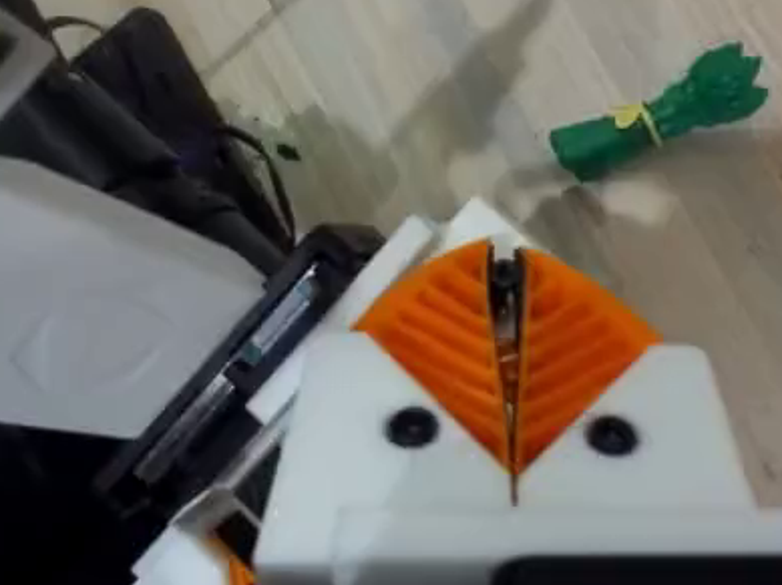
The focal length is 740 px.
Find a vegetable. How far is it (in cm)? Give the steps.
Pixel: (660, 117)
Edges: (554, 153), (759, 71)
Span in pixels = sqrt((759 - 554)**2 + (153 - 71)**2) = 221 px
True span ~ 9.7 cm
Depth = focal length * true span / span in pixels = 740 * 9.7 / 221 = 32.5 cm
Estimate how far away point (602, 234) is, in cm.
37.1
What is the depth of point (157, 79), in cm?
41.3
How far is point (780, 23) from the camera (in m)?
0.340
